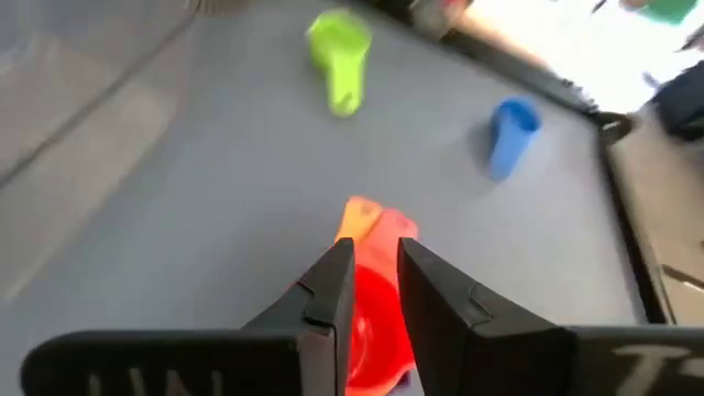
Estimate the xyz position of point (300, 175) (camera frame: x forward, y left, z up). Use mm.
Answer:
(321, 42, 21)

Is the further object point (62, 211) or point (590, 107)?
point (590, 107)

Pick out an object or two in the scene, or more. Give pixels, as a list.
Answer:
- orange handle [356, 216]

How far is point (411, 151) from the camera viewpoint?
38.9 centimetres

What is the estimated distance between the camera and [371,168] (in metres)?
0.355

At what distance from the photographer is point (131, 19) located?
36.1cm

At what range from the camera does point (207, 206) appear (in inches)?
10.86

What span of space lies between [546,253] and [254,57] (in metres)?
0.370

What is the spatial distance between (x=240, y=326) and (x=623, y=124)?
0.621 meters

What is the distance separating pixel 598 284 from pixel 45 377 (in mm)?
450

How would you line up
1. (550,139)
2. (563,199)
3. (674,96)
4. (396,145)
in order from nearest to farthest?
(396,145)
(563,199)
(550,139)
(674,96)

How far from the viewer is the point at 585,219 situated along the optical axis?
0.426 meters

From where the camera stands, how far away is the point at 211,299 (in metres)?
0.240

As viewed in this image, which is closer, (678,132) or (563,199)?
(563,199)

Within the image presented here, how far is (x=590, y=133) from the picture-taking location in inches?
21.55

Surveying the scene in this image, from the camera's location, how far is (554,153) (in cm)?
48.5

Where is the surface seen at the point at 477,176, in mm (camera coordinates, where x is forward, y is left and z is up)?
(403, -144, 25)

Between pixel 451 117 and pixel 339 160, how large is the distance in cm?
18.3
